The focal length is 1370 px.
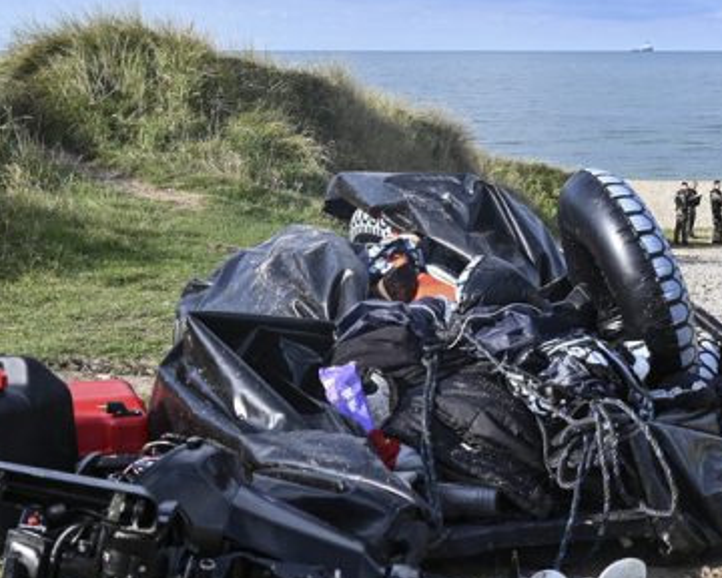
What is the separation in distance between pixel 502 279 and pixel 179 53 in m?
16.0

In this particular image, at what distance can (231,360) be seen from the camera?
17.9ft

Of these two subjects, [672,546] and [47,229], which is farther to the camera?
[47,229]

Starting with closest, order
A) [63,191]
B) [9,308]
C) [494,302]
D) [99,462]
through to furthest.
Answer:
[99,462] → [494,302] → [9,308] → [63,191]

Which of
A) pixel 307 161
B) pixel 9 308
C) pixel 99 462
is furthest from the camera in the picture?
pixel 307 161

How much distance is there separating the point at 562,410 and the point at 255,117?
16.6 meters

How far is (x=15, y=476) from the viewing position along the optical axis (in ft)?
11.8

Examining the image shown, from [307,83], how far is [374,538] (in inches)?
798

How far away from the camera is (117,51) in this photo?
2129 centimetres

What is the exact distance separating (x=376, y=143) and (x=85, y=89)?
19.2ft

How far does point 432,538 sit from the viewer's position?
15.4ft

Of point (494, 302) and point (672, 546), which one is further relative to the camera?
point (494, 302)

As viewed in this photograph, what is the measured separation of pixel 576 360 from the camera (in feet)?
17.5

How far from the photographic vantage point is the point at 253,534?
12.8 feet

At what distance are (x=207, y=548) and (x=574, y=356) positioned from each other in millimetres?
2103

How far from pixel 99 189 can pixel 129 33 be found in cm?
590

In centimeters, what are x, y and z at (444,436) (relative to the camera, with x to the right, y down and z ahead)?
(31, 55, 512)

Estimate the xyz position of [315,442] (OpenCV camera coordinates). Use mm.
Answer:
(-158, 540, 4842)

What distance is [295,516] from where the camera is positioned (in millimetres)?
4091

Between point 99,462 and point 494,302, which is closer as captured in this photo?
point 99,462

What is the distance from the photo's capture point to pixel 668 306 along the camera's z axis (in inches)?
235

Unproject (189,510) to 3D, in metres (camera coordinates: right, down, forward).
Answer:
(-0.46, 0.60, 3.76)

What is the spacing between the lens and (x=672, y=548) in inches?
192
